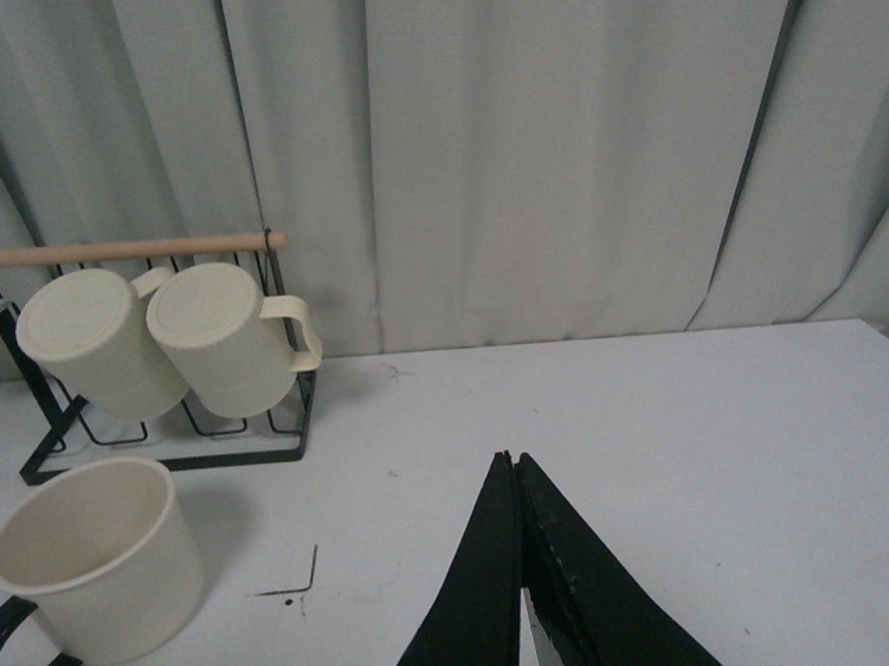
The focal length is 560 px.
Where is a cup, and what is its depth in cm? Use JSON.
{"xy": [81, 329], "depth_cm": 35.7}
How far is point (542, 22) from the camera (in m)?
0.39
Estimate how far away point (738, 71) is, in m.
0.42
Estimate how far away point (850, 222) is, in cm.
53.2
